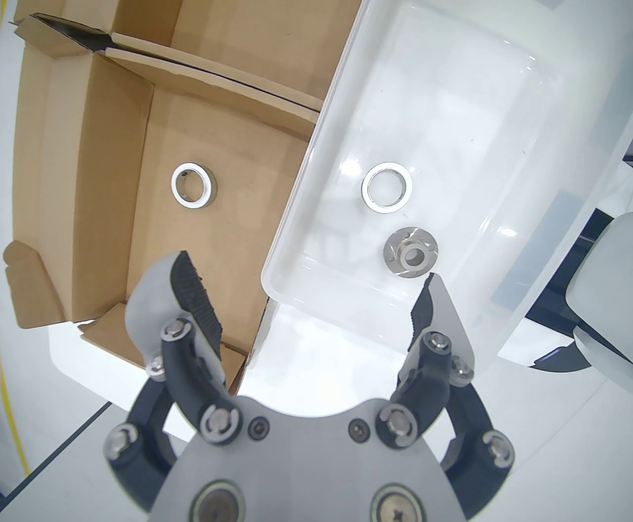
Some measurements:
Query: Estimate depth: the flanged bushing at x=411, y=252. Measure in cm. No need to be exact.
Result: Measured from the camera, the flanged bushing at x=411, y=252 is 24cm away.
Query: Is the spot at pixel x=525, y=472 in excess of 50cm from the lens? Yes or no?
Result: Yes
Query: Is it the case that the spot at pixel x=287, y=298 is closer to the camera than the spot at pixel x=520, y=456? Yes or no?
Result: Yes
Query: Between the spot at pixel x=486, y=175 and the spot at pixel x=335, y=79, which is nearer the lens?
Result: In this photo, of the spot at pixel x=335, y=79 and the spot at pixel x=486, y=175, the one closer to the camera is the spot at pixel x=335, y=79.
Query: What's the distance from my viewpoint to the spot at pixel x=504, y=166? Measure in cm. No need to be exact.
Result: The spot at pixel x=504, y=166 appears at a camera distance of 22cm.
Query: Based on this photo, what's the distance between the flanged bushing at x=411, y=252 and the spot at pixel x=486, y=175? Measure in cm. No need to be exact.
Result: The vector from the flanged bushing at x=411, y=252 to the spot at pixel x=486, y=175 has a length of 11cm.
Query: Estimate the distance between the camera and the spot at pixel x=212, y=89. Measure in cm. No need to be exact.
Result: Measured from the camera, the spot at pixel x=212, y=89 is 20cm away.
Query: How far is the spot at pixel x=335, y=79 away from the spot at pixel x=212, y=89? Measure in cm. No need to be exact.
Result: The distance of the spot at pixel x=335, y=79 from the spot at pixel x=212, y=89 is about 12cm.
